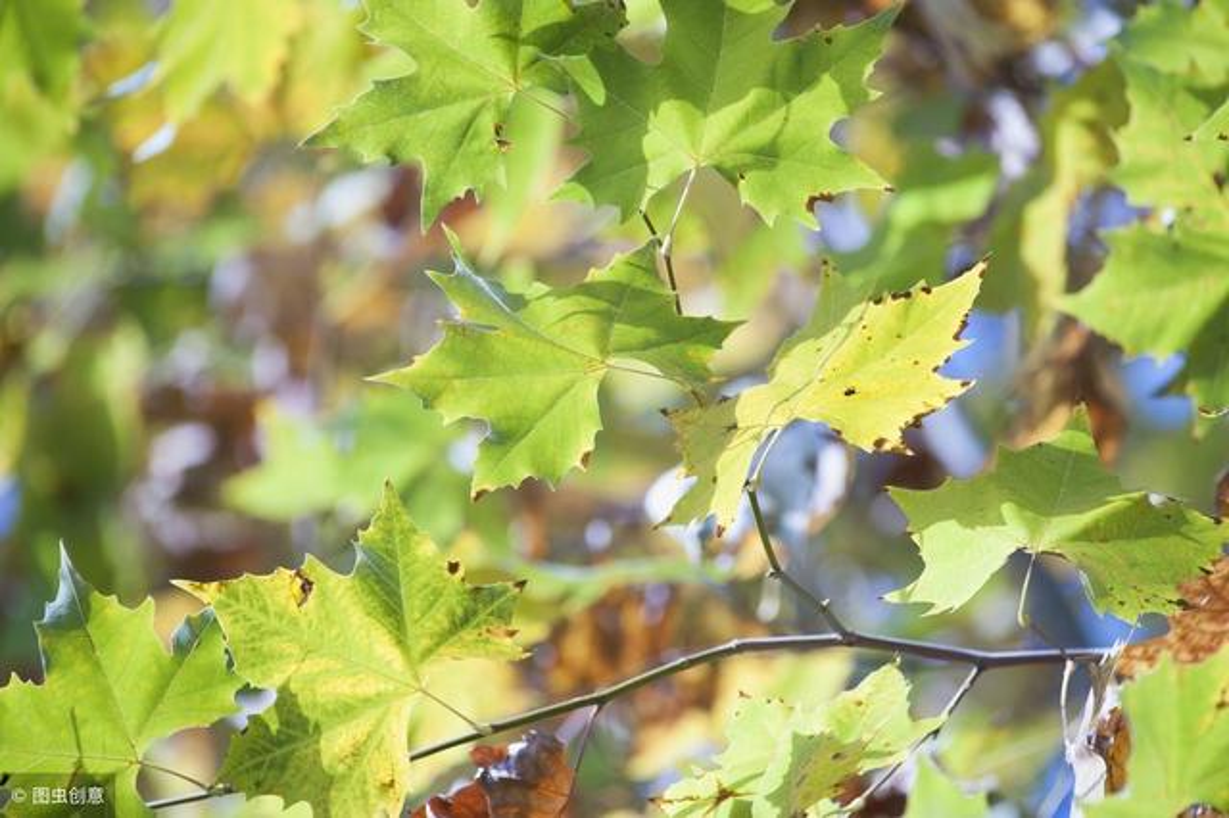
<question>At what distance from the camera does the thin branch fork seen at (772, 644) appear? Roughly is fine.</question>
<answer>1062 mm</answer>
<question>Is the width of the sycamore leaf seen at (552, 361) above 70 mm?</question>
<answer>Yes</answer>
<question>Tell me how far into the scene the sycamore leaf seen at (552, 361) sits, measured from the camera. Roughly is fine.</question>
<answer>1068 mm</answer>
